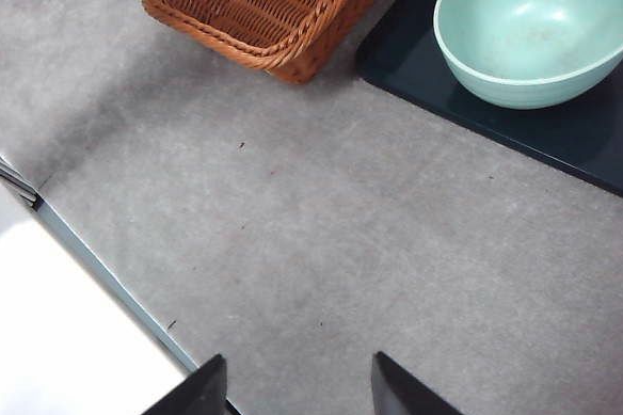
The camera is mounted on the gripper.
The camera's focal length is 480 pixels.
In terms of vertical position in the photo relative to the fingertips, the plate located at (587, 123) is further up.
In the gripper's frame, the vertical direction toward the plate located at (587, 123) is up.
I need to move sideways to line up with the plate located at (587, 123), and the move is 7.3 inches right.
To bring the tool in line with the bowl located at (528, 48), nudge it right.
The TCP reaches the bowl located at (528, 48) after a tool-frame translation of 6.4 inches right, 3.3 inches up and 10.3 inches forward.
